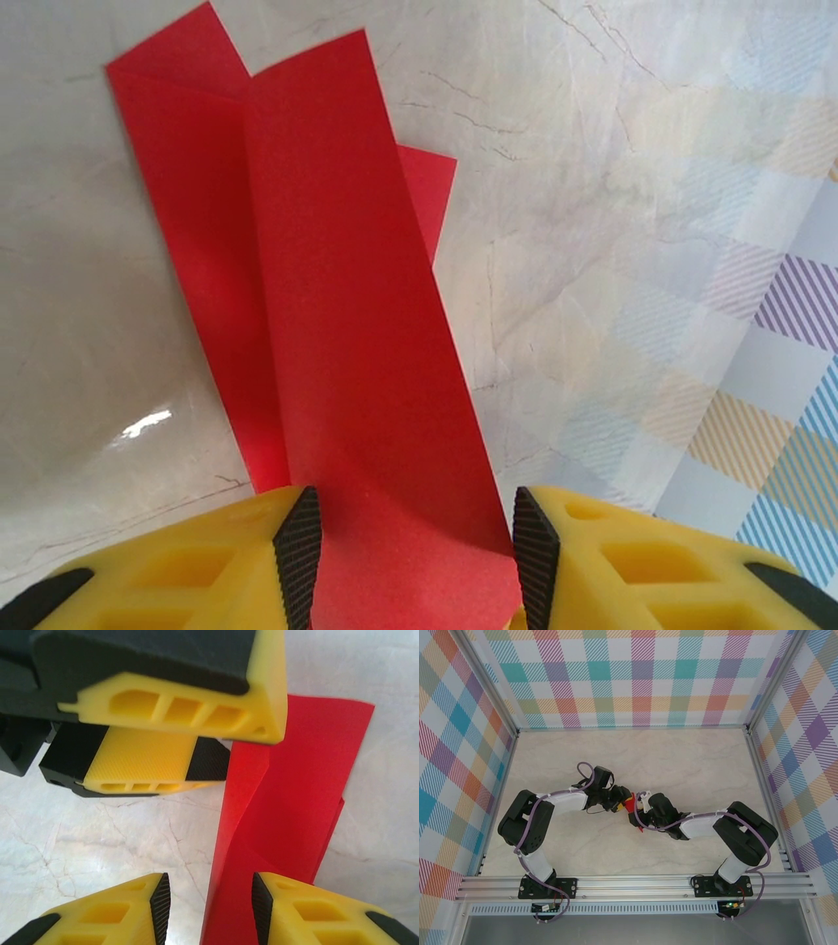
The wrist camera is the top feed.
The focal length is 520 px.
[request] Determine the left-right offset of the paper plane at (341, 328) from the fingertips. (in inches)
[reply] Best guess: 0.5 in to the left.
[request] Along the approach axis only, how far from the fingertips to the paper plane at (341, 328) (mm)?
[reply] The paper plane at (341, 328) is 6 mm ahead.
